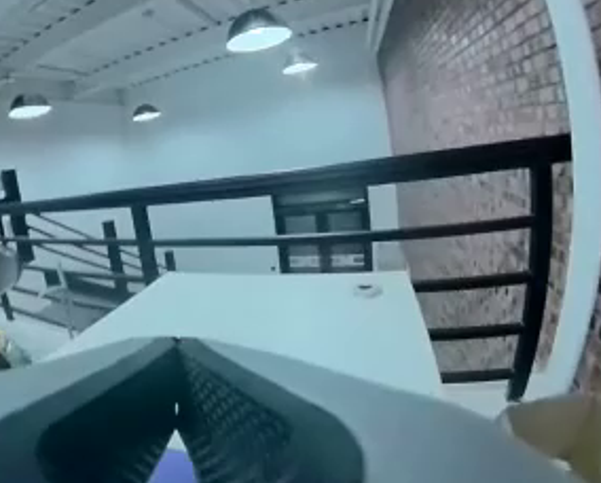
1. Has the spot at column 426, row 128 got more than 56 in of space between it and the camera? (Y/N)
Y
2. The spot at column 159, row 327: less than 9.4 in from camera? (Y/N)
N
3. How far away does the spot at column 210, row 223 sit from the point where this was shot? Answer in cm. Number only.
625
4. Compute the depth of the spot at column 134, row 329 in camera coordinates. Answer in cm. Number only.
57
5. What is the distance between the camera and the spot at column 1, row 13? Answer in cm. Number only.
142
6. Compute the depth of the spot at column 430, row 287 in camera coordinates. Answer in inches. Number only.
43
